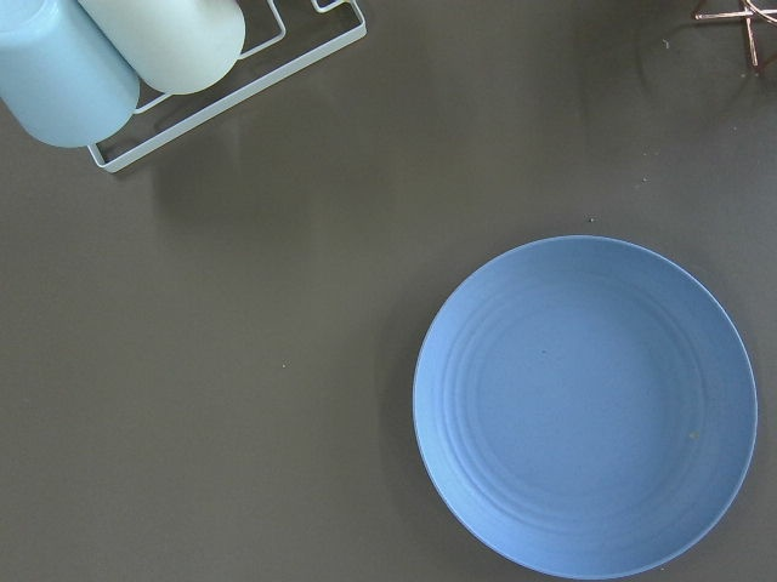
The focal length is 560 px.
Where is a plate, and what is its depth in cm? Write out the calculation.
Position in the image: (584, 393)
Edges: (414, 407), (755, 407)
Apparent size = 755 - 414 = 341 px
Actual size ≈ 22.6 cm
Distance from the camera = focal length · actual size / apparent size = 560 · 22.6 / 341 = 37.1 cm
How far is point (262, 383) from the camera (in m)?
0.42
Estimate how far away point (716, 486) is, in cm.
37.2
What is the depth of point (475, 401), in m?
0.40
